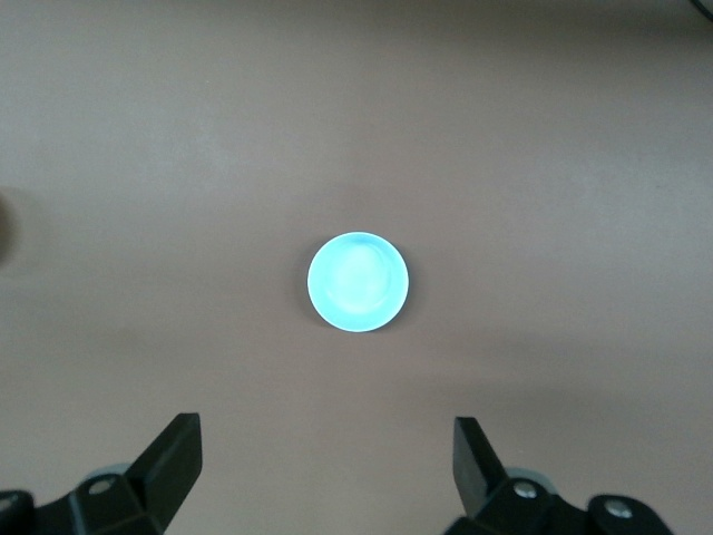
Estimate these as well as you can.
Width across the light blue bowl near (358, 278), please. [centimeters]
Roughly 12.2 centimeters.
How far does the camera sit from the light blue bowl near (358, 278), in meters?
Roughly 0.555 meters.
